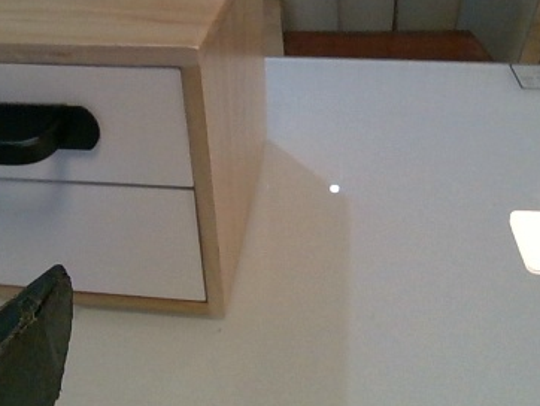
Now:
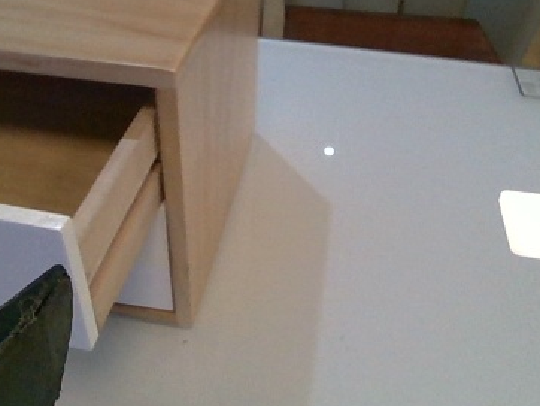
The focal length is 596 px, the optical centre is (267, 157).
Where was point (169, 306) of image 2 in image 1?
[201, 296]
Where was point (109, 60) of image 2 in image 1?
[136, 43]
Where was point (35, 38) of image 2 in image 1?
[64, 32]
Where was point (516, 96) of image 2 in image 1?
[516, 89]
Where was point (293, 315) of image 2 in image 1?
[321, 300]
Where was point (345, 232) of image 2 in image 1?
[364, 222]
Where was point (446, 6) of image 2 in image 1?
[439, 21]
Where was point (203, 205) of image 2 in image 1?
[228, 192]
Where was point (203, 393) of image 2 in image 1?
[241, 376]
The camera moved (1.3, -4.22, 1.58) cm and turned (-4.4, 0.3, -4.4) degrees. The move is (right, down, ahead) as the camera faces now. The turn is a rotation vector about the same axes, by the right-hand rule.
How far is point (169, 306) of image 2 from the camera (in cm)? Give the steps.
In image 1: (201, 296)
Lens distortion: small
Without the rotation = (201, 296) rotated by (4.4, -0.3, 4.4) degrees = (190, 243)
Disparity in y = 243 - 306 = -63 px
Pixels from centre = 243 - 157 = 86 px
Depth = (focal length × move down - pixels from centre × move ahead) / disparity = (596 × (-4.22) - 86 × 1.58) / (-63) = (-2515.12 - 135.88) / (-63) = -2651 / (-63) = 42.1 cm
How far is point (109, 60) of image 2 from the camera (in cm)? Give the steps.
In image 1: (136, 43)
Lens distortion: small
Without the rotation = (136, 43) rotated by (4.4, -0.3, 4.4) degrees = (141, -15)
Disparity in y = -15 - 60 = -75 px
Pixels from centre = -15 - 157 = -172 px
Depth = (focal length × move down - pixels from centre × move ahead) / disparity = (596 × (-4.22) - (-172) × 1.58) / (-75) = (-2515.12 - (-271.76)) / (-75) = -2243.36 / (-75) = 29.9 cm
